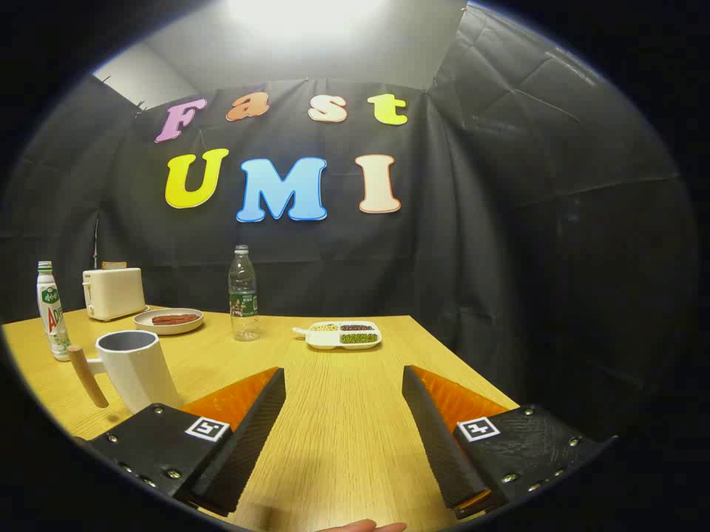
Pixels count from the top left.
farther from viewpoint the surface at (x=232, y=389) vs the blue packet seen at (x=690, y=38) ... not found
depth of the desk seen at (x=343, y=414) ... 225mm
